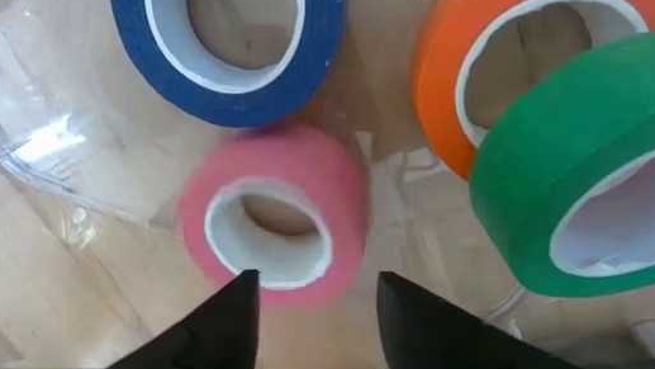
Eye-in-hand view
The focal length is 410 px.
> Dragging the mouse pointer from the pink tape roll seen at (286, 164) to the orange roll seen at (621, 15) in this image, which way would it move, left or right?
Right
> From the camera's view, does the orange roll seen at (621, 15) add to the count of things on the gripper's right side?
Yes
